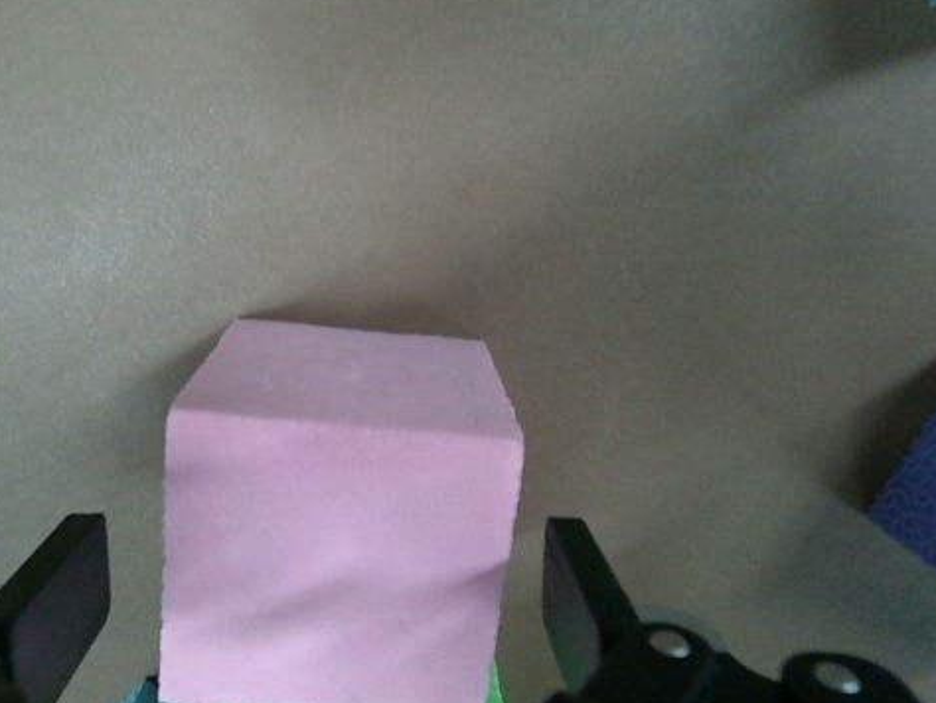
The side offset from the fingertips to the pink block works out to 0.4cm to the right.
